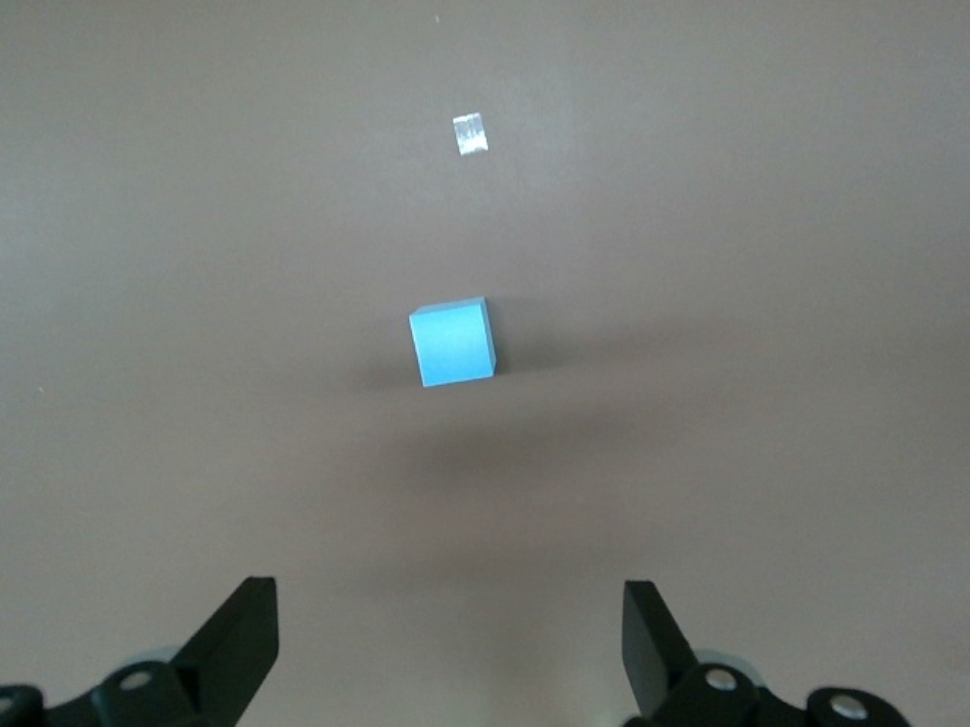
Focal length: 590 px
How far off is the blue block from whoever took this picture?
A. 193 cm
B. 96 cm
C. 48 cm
C. 48 cm
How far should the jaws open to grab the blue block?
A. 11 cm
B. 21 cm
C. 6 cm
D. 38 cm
C. 6 cm
